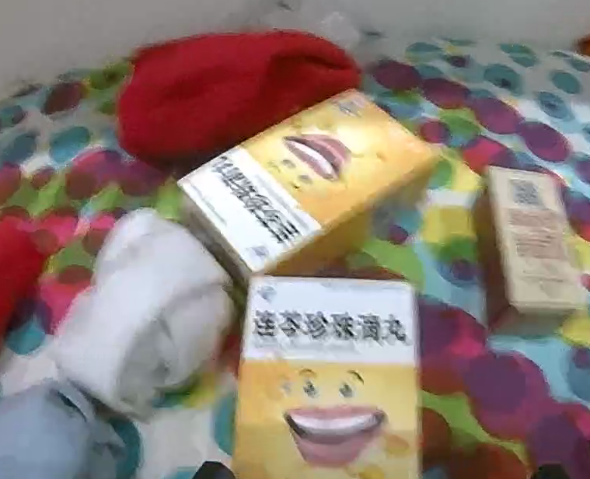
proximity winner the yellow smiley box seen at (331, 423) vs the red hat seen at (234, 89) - the yellow smiley box
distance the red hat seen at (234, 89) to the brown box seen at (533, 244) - 125 mm
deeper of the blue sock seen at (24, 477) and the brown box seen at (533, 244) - the brown box
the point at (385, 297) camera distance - 140 mm
